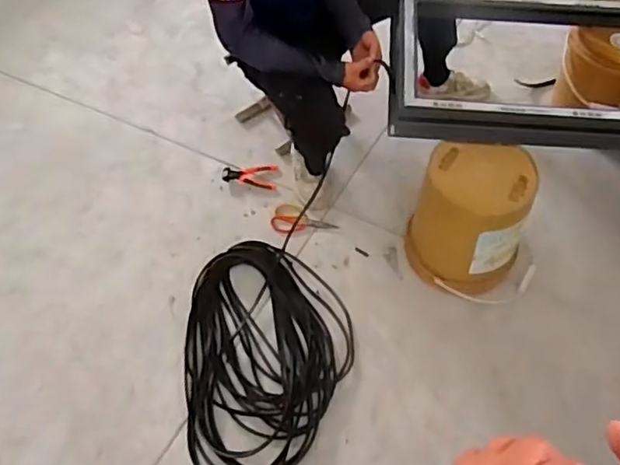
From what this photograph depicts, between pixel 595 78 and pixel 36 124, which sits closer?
pixel 595 78

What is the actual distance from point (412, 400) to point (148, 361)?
0.68m

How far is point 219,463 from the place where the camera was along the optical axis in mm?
1400

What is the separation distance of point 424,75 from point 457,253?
0.75 meters

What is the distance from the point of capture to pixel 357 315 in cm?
161.6

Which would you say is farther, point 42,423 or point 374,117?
point 374,117

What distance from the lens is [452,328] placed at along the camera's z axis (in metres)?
1.58

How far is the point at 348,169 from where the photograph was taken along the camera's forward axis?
187.6 cm

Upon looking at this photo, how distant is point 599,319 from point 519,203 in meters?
0.54

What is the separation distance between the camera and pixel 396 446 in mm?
1399

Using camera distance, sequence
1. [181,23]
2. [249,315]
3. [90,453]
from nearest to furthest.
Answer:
1. [90,453]
2. [249,315]
3. [181,23]

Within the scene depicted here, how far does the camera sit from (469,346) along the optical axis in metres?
1.55

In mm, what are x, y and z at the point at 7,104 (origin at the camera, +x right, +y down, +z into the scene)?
(-958, -407, 1989)

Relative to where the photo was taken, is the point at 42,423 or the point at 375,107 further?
the point at 375,107

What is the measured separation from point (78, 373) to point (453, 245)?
998 millimetres

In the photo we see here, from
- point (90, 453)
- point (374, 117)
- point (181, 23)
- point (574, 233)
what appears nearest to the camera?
point (90, 453)

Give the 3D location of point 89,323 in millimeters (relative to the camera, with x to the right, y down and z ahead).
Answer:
(-577, 240, 1632)

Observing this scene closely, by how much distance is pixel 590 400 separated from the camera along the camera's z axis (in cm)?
141.9

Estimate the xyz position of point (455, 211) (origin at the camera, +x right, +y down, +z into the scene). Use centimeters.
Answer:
(34.8, -5.1, 142.6)

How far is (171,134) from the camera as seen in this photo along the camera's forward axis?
1991mm

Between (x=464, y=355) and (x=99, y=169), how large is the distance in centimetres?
121.0

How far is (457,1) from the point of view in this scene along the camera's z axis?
5.946 ft

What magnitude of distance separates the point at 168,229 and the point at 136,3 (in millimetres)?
1119
